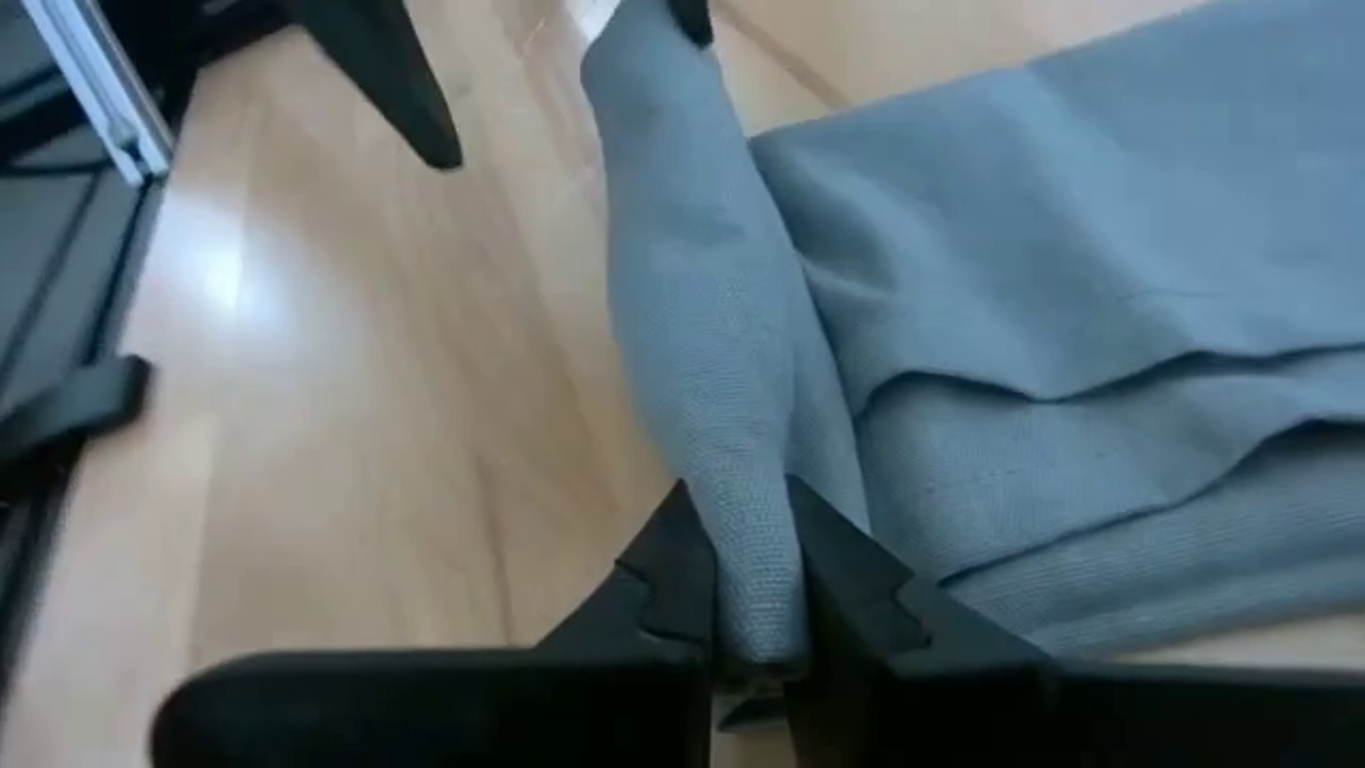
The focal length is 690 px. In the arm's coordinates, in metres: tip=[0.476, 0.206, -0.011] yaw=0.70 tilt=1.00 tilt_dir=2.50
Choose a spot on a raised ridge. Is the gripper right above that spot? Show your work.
Raised ridge: pixel (694, 280)
Going straight down, the gripper lands at: (752, 505)
Offset right in the image ≈ -0.002 m
Offset up in the image ≈ 0.026 m
Image right, in the arm's axes = (cos(yaw), sin(yaw)) = (cos(0.70), sin(0.70)) = (0.765, 0.644)
Image up, in the arm's axes = (-sin(yaw), cos(yaw)) = (-0.644, 0.765)
Move = offset right × image right + offset up × image up = -0.002 × (0.765, 0.644) + 0.026 × (-0.644, 0.765) = (-0.018, 0.019) m
Target = tip + move = (0.476, 0.206) + (-0.018, 0.019) = (0.458, 0.225) m
Distance to move = √((-0.018)² + 0.019²) = 0.026 m
Lined up (within 0.02 m)? 0.026 ≥ 0.02, so no
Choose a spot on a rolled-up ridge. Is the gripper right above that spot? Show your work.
Rolled-up ridge: pixel (736, 542)
Going straight down, the gripper lands at: (752, 505)
Offset right in the image ≈ 0.003 m
Offset up in the image ≈ -0.015 m
Image right, in the arm's axes = (cos(yaw), sin(yaw)) = (cos(0.70), sin(0.70)) = (0.765, 0.644)
Image up, in the arm's axes = (-sin(yaw), cos(yaw)) = (-0.644, 0.765)
Move = offset right × image right + offset up × image up = 0.003 × (0.765, 0.644) + (-0.015) × (-0.644, 0.765) = (0.012, -0.010) m
Target = tip + move = (0.476, 0.206) + (0.012, -0.010) = (0.488, 0.196) m
Distance to move = √(0.012² + (-0.010)²) = 0.016 m
Lined up (within 0.02 m)? 0.016 < 0.02, so yes
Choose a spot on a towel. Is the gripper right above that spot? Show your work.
Towel: pixel (1110, 257)
Going straight down, the gripper lands at: (752, 505)
Offset right in the image ≈ 0.062 m
Offset up in the image ≈ 0.037 m
Image right, in the arm's axes = (cos(yaw), sin(yaw)) = (cos(0.70), sin(0.70)) = (0.765, 0.644)
Image up, in the arm's axes = (-sin(yaw), cos(yaw)) = (-0.644, 0.765)
Move = offset right × image right + offset up × image up = 0.062 × (0.765, 0.644) + 0.037 × (-0.644, 0.765) = (0.024, 0.068) m
Target = tip + move = (0.476, 0.206) + (0.024, 0.068) = (0.500, 0.274) m
Distance to move = √(0.024² + 0.068²) = 0.072 m
Lined up (within 0.02 m)? 0.072 ≥ 0.02, so no
